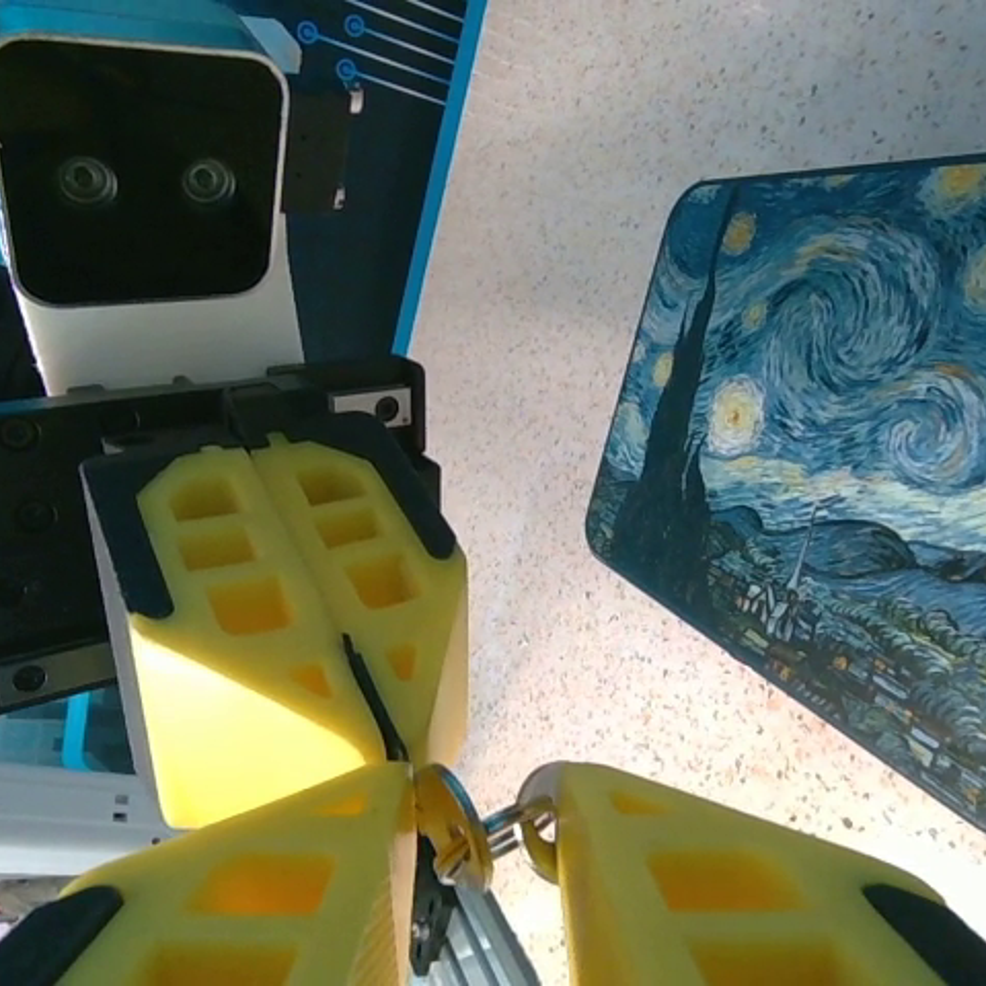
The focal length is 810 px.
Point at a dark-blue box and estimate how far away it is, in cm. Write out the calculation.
Position in the image: (882, 475)
Edge pixels: (856, 167), (856, 742)
Apparent span = 742 − 167 = 575 px
Physical span ≈ 13.8 cm
Distance = focal length × physical span ÷ apparent span = 810 × 13.8 ÷ 575 = 19.4 cm
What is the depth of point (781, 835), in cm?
7.1
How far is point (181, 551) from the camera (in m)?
0.116
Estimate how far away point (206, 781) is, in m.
0.109
